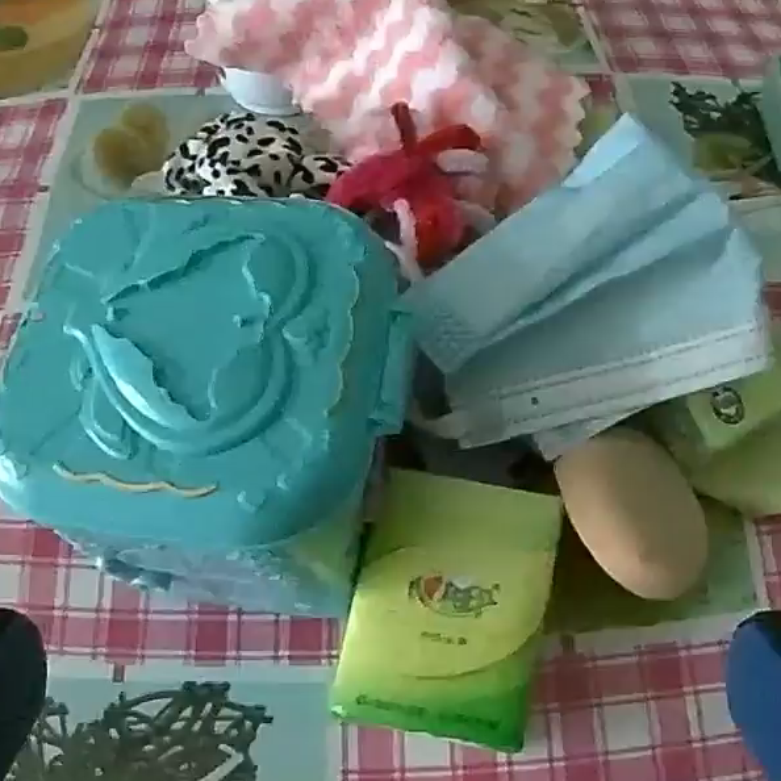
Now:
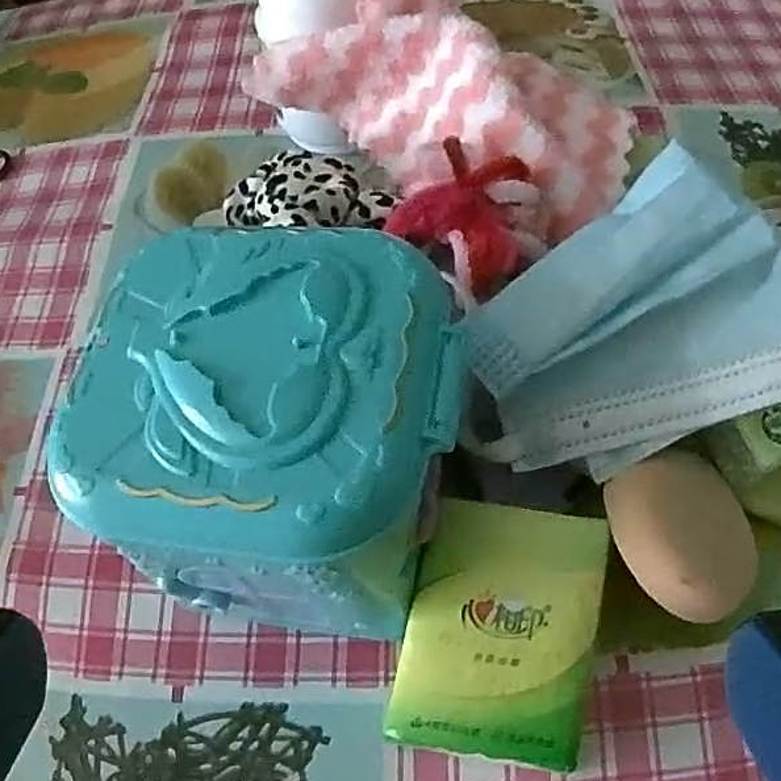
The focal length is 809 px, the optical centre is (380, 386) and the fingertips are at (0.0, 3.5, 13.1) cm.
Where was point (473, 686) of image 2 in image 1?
[419, 665]
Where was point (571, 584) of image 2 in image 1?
[520, 562]
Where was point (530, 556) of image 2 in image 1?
[478, 533]
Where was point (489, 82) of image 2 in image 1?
[440, 48]
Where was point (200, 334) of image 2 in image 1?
[139, 309]
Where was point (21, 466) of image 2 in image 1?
out of view
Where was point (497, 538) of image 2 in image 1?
[445, 514]
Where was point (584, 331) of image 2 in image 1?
[533, 306]
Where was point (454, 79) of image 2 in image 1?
[403, 43]
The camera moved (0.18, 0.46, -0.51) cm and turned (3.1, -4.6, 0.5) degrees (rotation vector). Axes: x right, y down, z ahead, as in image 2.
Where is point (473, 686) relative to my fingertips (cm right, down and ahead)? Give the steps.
In image 1: (419, 665)
Lens distortion: too large to triangulate
Depth by eye ≈ 18.1 cm
Right of the camera ≈ 2.2 cm
Down from the camera ≈ 7.1 cm
From the fingertips = (right, down, depth) - fingertips = (2.2, 7.1, 18.1) - (0.0, 3.5, 13.1) = (2.2, 3.6, 5.0) cm
Would the fingertips close on that exact spot? no
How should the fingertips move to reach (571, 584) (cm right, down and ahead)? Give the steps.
In image 1: (520, 562)
Lens distortion: too large to triangulate
Depth by eye ≈ 19.0 cm
Right of the camera ≈ 4.7 cm
Down from the camera ≈ 4.8 cm
From the fingertips = (right, down, depth) - fingertips = (4.7, 4.8, 19.0) - (0.0, 3.5, 13.1) = (4.7, 1.3, 5.9) cm
Would the fingertips close on that exact spot? no
